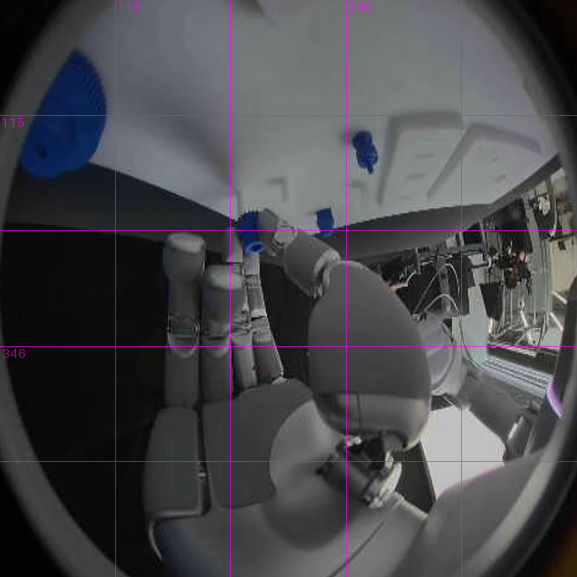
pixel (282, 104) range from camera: 6.4 cm
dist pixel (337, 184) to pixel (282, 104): 9.1 cm
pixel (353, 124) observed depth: 7.6 cm
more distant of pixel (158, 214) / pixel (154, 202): pixel (158, 214)
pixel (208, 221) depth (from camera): 18.4 cm
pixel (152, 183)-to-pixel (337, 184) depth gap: 5.2 cm
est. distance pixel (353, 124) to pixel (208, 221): 17.6 cm
